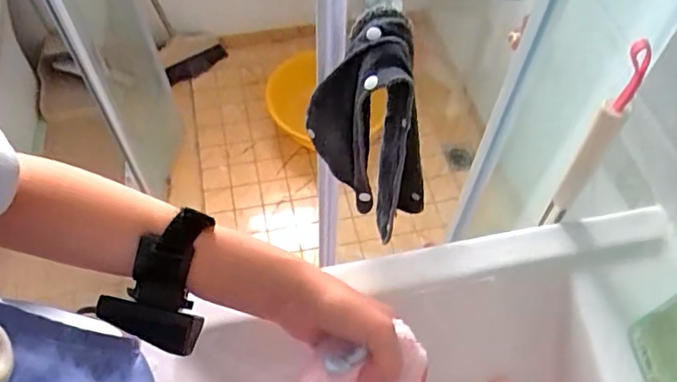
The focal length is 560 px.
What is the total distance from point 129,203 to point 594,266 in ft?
1.298

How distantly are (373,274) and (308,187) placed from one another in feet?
3.911

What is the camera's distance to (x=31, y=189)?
0.368m

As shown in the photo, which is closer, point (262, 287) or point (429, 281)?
point (262, 287)

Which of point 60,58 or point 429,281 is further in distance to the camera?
point 60,58

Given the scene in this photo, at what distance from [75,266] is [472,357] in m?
0.346

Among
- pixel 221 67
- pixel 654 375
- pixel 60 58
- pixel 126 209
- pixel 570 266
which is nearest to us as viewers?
pixel 126 209

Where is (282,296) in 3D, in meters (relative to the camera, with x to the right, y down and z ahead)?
(-0.039, 0.073, 0.384)

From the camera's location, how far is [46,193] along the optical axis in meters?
0.371

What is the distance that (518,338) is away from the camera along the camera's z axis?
50.7 cm

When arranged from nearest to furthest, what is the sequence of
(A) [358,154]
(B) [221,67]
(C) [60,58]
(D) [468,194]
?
1. (A) [358,154]
2. (D) [468,194]
3. (C) [60,58]
4. (B) [221,67]

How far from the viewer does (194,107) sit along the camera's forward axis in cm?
193.4

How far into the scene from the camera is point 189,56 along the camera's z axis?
2.024m

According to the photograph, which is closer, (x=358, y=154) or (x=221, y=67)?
(x=358, y=154)

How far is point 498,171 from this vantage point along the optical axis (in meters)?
0.975

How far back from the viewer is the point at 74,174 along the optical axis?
38.0 cm

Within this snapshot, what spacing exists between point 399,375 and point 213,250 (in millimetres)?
152

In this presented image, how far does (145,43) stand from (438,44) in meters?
1.082

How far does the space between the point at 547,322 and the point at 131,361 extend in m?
0.370

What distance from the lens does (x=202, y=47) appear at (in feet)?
6.456

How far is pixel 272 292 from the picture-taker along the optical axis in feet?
1.261

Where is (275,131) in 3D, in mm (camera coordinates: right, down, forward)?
(-187, -178, 1657)

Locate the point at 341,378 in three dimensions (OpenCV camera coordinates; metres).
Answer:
(0.002, 0.125, 0.371)
